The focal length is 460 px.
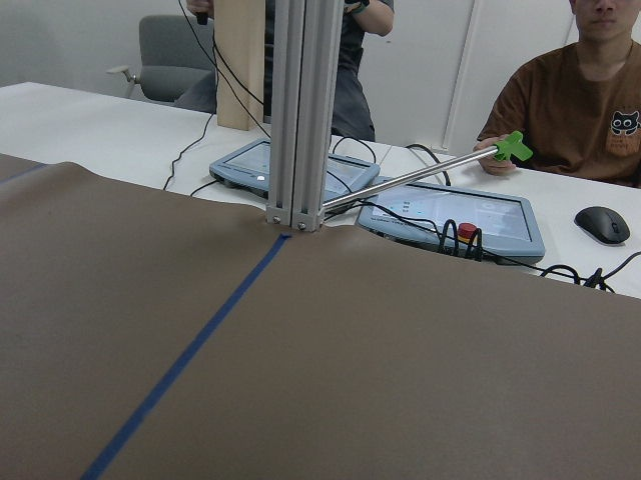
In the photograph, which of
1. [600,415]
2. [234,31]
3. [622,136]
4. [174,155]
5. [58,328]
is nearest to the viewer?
[600,415]

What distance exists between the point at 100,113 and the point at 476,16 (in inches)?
65.76

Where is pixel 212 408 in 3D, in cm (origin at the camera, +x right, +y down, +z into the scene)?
(-7.8, 12.2, 33.3)

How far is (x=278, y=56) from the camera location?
474 mm

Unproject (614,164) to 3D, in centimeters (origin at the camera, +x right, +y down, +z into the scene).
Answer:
(79.3, -20.1, 125.1)

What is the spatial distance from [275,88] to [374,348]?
286mm

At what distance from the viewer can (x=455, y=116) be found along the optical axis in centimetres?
229.5

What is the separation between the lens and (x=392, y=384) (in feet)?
1.197

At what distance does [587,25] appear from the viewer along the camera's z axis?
1.197 metres

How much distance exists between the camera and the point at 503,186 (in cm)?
102.7

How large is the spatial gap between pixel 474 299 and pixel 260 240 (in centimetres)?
24.3

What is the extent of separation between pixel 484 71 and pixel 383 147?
4.207 ft

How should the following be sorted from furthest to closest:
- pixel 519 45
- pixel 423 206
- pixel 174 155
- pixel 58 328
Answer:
pixel 519 45, pixel 174 155, pixel 423 206, pixel 58 328

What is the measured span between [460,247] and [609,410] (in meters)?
0.315

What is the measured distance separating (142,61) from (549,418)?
254.4 centimetres

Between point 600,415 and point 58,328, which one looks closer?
point 600,415

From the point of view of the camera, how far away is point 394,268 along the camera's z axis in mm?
510

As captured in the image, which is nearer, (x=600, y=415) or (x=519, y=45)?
(x=600, y=415)

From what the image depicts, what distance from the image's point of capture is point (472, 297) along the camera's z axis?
47.5 centimetres

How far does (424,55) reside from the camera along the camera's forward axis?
2207mm

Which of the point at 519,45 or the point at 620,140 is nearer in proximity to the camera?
the point at 620,140

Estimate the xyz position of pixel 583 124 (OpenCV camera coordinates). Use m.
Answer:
(0.717, -0.313, 1.266)

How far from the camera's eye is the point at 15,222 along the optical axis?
1.732 feet
